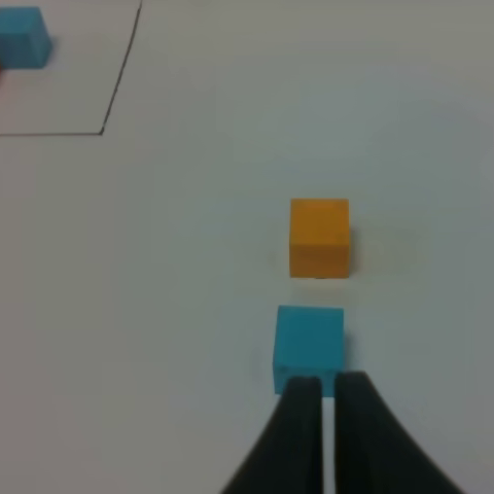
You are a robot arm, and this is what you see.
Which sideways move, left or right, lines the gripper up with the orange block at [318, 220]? right
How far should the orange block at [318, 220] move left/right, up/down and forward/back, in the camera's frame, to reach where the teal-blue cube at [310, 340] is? left by 0.2 in, then down by 2.9 in, then back by 2.1 in
